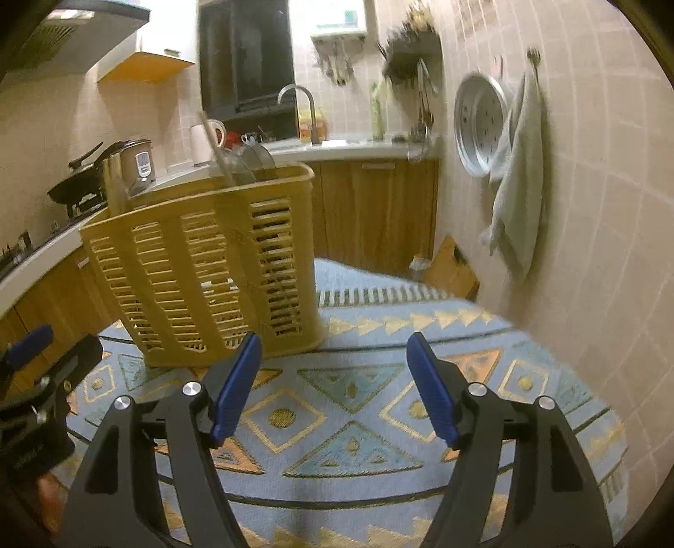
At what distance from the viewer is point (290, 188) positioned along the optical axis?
149mm

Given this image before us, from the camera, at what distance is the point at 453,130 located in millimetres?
776

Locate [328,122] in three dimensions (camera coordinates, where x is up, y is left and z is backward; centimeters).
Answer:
(96.7, 5.5, -144.6)

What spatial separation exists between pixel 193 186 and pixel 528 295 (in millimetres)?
595

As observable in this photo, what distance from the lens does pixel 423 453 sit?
0.14m

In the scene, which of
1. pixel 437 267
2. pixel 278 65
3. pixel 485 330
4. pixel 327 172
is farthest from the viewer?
pixel 278 65

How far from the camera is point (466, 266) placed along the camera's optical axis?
2.552ft

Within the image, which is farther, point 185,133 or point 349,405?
point 185,133

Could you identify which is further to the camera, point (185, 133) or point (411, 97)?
point (185, 133)

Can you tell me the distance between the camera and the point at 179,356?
0.640 feet

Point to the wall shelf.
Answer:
(411, 55)

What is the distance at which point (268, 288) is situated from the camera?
18.3 cm

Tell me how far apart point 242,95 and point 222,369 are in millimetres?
1935

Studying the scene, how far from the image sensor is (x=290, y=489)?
0.12 meters

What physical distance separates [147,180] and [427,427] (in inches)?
55.08

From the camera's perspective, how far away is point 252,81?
52.99 inches

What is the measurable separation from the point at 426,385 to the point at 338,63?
68.83 inches

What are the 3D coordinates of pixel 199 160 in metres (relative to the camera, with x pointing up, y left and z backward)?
(0.609, 0.740, -1.148)
